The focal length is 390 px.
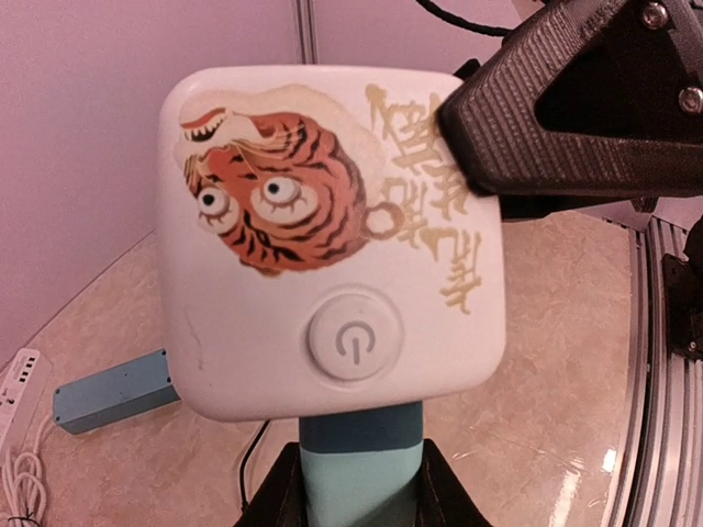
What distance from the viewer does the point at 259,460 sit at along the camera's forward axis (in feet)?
1.051

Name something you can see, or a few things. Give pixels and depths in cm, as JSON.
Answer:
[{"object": "teal plug bar", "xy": [360, 461], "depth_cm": 7.3}]

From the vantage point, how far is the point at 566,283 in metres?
0.462

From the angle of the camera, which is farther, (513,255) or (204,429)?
(513,255)

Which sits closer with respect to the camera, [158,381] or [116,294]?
[158,381]

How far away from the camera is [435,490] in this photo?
0.224ft

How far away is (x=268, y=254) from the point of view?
0.174ft

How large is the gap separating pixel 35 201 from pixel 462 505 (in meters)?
0.557

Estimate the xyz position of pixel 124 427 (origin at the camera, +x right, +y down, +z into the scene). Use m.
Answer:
(-0.241, 0.173, 0.337)

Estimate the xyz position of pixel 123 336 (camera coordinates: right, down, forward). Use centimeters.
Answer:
(-28.8, 9.1, 42.5)

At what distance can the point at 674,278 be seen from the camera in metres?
0.440

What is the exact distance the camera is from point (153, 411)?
1.159 ft

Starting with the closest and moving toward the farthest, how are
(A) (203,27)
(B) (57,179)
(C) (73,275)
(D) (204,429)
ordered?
(D) (204,429) < (B) (57,179) < (C) (73,275) < (A) (203,27)

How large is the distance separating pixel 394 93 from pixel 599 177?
39 mm

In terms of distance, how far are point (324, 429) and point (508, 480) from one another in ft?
1.019

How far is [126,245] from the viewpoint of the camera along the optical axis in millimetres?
542

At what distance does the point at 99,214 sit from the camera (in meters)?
0.482

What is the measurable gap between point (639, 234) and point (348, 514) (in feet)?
2.279
